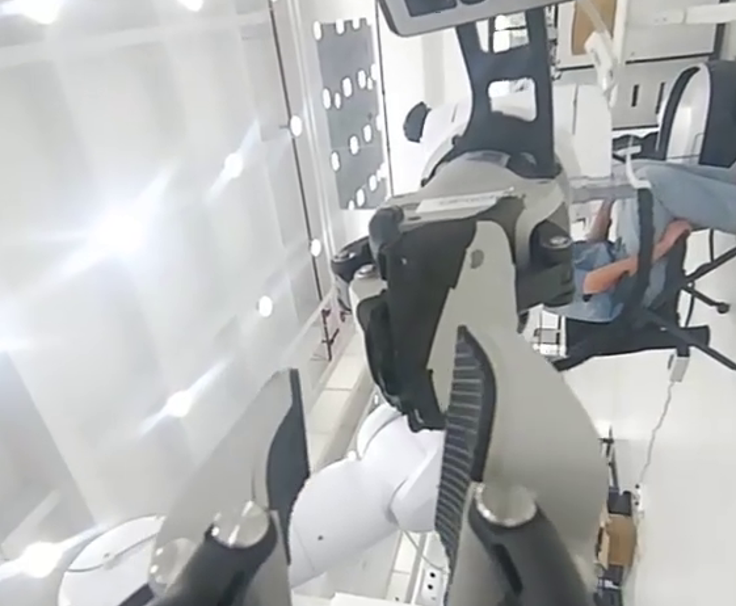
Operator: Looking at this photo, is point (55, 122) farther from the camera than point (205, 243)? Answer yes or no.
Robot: No
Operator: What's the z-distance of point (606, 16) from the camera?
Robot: The camera is 2.63 m from point (606, 16).
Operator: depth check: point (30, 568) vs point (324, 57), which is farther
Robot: It would be point (324, 57).
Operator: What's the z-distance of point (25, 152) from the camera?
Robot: About 4.43 m.
